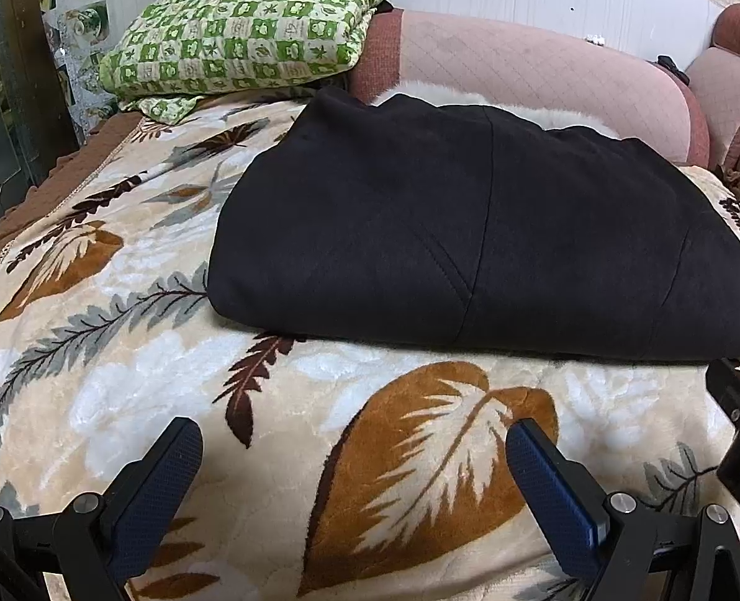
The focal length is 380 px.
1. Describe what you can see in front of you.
A bundled or folded piece of black fabric, probably a garment, lies on a cream blanket printed with brown and grey leaves. Behind it are a green-and-white patterned pillow and a pink padded backrest. My two gripper fingers are open at the bottom of the view.
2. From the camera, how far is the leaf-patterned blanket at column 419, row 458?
184 millimetres
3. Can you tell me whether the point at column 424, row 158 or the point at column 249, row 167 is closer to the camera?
The point at column 424, row 158
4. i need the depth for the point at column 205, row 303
262 millimetres
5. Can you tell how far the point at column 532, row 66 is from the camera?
551 millimetres
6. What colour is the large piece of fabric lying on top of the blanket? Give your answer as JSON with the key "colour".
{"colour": "black"}
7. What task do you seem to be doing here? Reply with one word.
Folding
